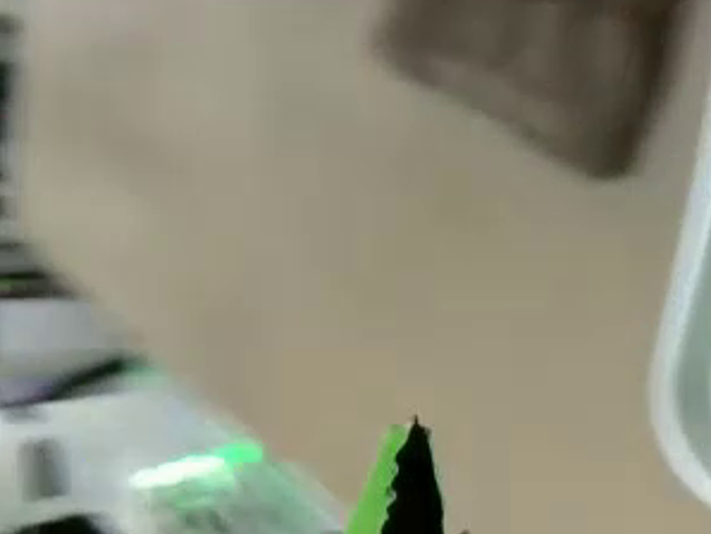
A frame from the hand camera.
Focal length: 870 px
> Please identify which of point (x=557, y=392) and point (x=285, y=327) is nearest the camera.
(a) point (x=285, y=327) (b) point (x=557, y=392)
(b)
> In terms of depth, which comes first from the camera: point (x=301, y=232) or point (x=592, y=113)?
(a) point (x=301, y=232) (b) point (x=592, y=113)
(b)
> How far away does point (x=471, y=344) sit from the point where this was shot?
(a) 42.1 centimetres (b) 12.0 centimetres (c) 22.5 centimetres (d) 6.4 centimetres
(a)
> How far off is point (x=430, y=232) from whoever took this picture?
(a) 22.1 centimetres (b) 31.0 centimetres (c) 61.0 centimetres (d) 43.4 centimetres
(d)
